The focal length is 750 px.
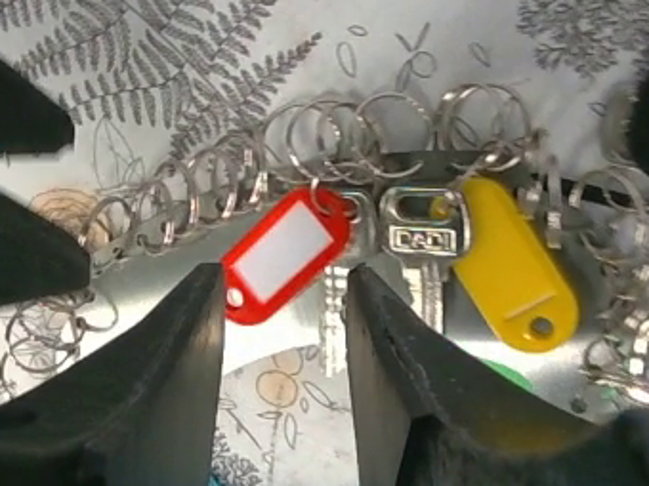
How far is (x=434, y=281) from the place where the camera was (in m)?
0.203

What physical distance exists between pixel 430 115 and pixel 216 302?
0.095 meters

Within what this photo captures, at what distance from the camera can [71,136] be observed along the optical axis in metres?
0.195

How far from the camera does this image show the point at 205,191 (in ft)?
0.718

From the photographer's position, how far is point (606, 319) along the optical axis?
0.196m

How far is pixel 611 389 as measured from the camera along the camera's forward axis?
199 mm

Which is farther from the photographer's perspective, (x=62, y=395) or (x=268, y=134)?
(x=268, y=134)

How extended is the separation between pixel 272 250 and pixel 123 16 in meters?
0.083

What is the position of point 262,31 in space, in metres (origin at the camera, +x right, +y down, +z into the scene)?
(-0.017, -0.060, 0.206)

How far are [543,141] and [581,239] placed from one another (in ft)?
0.086

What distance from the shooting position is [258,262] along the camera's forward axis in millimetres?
211

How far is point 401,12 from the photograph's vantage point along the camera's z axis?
196mm

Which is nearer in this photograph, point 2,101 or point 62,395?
point 62,395

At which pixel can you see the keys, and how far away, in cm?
[418, 244], 20.0 cm

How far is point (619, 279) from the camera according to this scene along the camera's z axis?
19.3 cm

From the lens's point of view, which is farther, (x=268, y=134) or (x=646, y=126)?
(x=268, y=134)

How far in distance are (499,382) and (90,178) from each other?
0.559ft

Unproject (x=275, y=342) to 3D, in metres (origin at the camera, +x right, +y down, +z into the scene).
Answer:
(-0.014, 0.029, 0.221)
